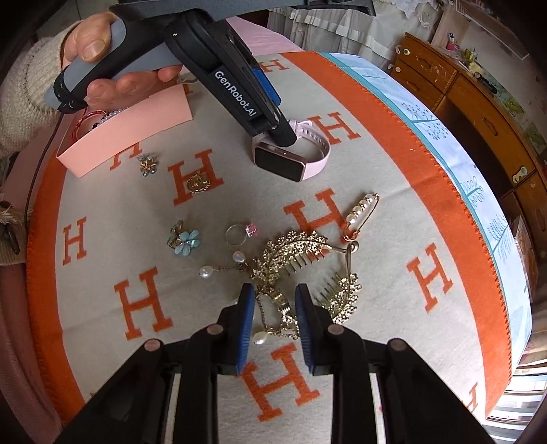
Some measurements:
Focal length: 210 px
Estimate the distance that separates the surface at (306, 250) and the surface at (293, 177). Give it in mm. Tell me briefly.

The distance is about 59 mm.

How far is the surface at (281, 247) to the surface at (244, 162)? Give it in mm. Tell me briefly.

Somewhere around 81 mm.

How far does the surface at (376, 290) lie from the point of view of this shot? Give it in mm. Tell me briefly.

135 mm, roughly.

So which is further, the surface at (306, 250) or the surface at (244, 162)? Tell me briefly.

The surface at (244, 162) is the farther one.

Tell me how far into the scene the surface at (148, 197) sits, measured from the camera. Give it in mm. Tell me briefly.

The camera is 156 mm from the surface at (148, 197).

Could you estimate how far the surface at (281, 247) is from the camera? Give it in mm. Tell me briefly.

Depth: 142 mm.

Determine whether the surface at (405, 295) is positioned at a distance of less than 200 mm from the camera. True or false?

True.

